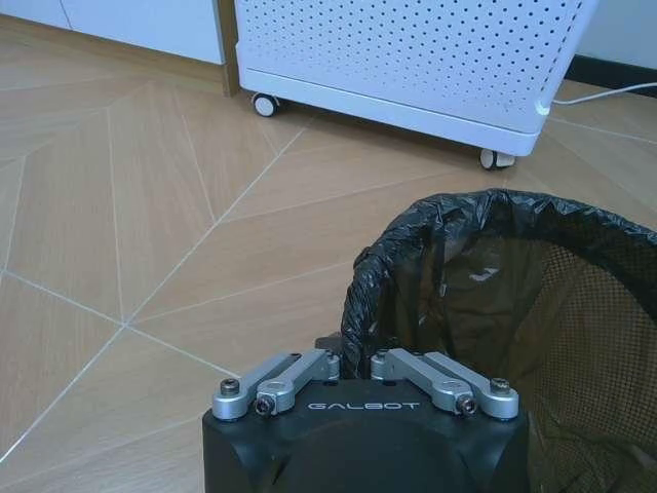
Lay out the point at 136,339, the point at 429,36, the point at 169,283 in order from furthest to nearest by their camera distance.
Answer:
the point at 429,36 > the point at 169,283 > the point at 136,339

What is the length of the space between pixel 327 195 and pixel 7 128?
0.644 m

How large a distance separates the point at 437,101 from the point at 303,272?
0.365 metres

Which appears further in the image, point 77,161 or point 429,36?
point 77,161

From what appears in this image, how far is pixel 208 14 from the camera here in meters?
0.755

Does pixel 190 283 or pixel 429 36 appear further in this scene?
pixel 429 36

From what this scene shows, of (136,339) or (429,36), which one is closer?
(136,339)

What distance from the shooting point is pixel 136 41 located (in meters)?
0.863

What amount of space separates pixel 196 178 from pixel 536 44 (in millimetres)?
558

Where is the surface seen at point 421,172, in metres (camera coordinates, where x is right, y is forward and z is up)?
(0.164, 0.730, 0.146)

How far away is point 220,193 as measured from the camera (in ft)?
2.187

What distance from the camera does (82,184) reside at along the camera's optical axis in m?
0.671

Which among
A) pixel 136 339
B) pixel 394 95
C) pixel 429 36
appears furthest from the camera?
pixel 394 95

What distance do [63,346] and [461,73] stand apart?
66.4 centimetres

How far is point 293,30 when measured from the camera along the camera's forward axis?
0.685 m

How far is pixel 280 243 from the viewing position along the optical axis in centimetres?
59.8

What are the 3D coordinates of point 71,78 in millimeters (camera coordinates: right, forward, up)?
(-595, 917, 400)

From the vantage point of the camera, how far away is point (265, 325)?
19.79 inches

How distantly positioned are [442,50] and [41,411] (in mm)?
697

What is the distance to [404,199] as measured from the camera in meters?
0.677

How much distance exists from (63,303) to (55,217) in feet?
0.587

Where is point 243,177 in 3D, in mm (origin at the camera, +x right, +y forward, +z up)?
(-150, 699, 131)

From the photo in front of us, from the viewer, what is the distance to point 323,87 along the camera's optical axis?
28.70 inches
